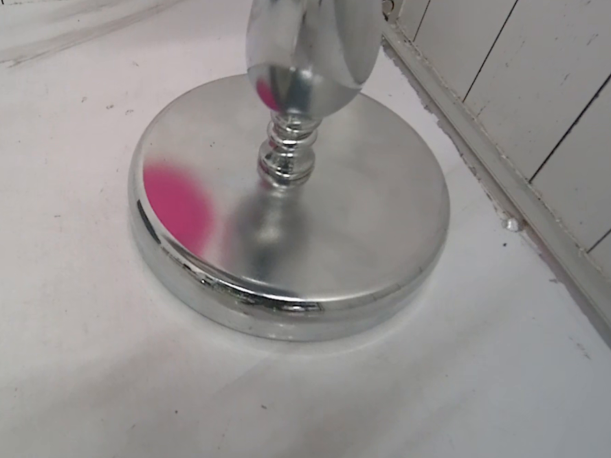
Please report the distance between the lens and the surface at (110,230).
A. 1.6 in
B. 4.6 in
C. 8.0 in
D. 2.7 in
C

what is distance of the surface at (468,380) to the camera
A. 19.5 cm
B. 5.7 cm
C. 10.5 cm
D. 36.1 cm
A

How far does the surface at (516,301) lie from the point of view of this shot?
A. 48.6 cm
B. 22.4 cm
B

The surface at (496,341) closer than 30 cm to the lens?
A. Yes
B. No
A

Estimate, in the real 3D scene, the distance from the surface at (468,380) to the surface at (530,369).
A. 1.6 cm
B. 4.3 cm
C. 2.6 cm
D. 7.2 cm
C

